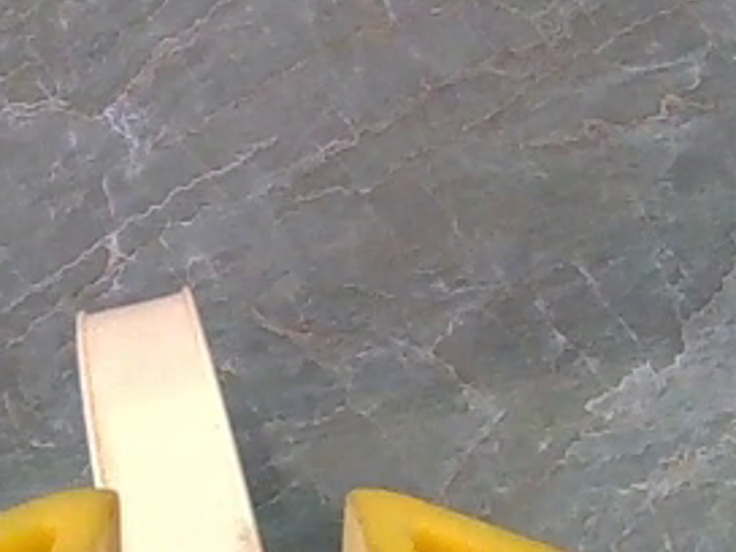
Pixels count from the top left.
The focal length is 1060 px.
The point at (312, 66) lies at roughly 32.5 centimeters from the camera.
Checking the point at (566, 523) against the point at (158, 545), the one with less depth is the point at (158, 545).
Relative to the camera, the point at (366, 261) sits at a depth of 30.0 centimeters.
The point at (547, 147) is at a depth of 30.8 centimeters.
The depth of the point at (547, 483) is 27.5 centimeters.
